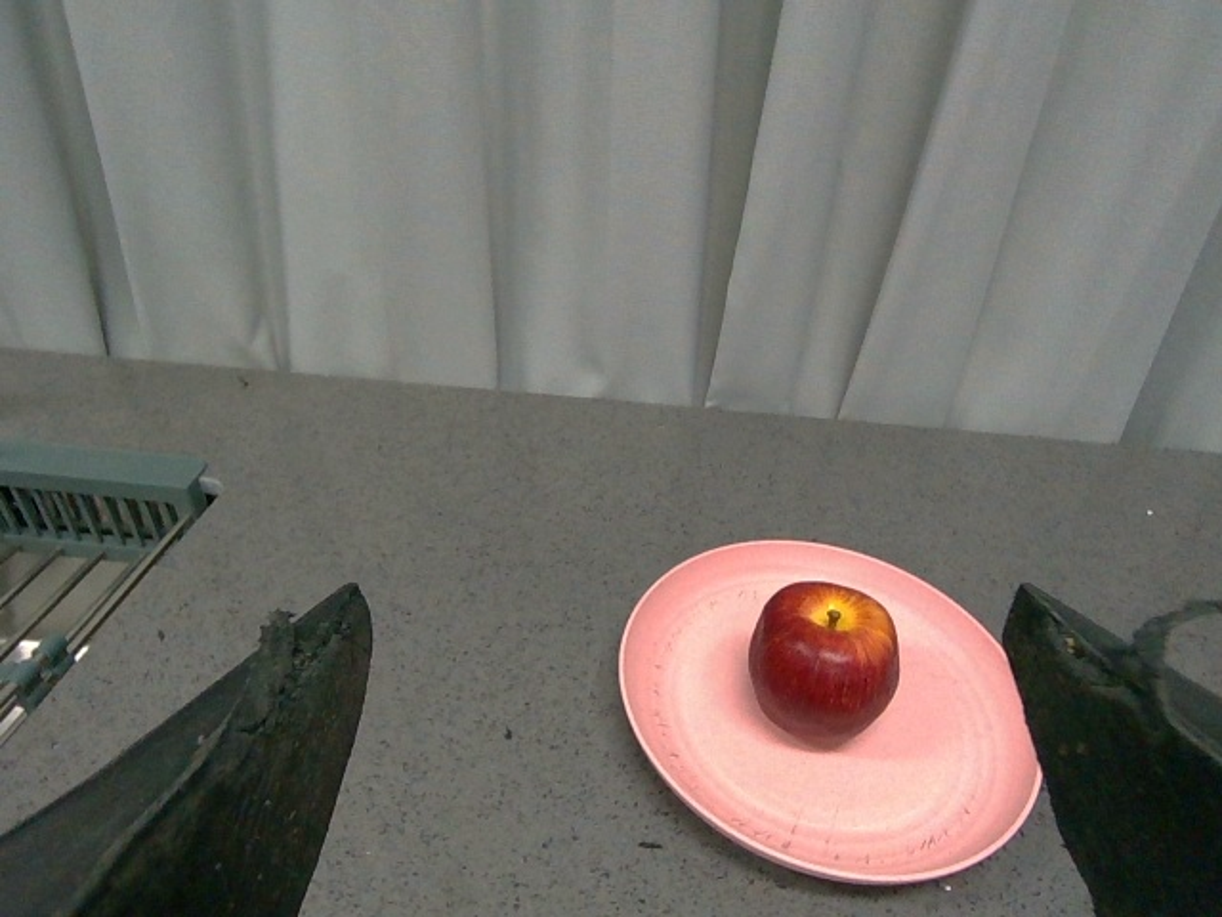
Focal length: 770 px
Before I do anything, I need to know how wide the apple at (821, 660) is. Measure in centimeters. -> Around 7.3 centimeters across.
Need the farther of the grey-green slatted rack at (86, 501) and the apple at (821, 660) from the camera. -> The grey-green slatted rack is the more distant one.
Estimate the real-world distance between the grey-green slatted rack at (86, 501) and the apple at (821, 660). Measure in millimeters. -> It's about 585 millimeters.
